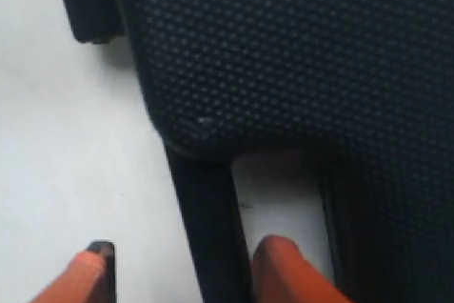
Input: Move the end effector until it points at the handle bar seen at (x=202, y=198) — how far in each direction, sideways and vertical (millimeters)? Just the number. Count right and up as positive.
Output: [3, 19]
